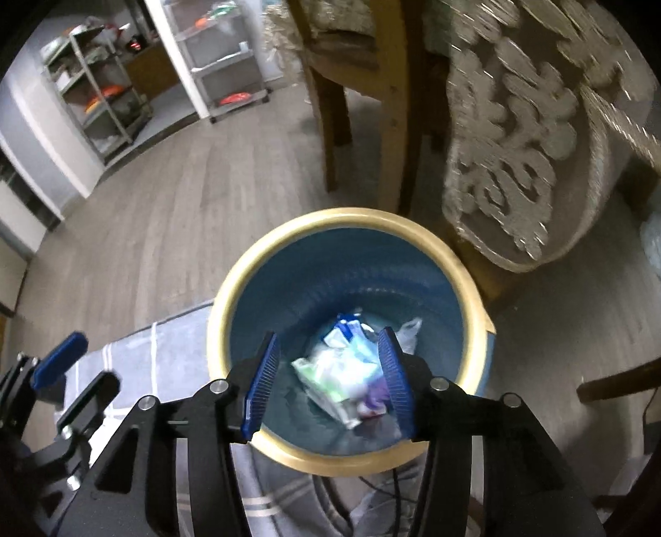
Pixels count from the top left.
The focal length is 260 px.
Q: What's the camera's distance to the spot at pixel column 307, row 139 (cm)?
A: The depth is 82.8 cm.
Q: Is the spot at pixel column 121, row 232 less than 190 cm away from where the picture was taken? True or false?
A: True
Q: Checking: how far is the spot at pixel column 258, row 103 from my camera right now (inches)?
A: Around 43.4 in.
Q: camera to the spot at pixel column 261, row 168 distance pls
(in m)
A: Maybe 0.779 m.
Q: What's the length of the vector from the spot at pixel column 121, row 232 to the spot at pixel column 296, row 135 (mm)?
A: Roughly 822 mm.
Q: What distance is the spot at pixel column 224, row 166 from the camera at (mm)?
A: Looks like 839 mm.
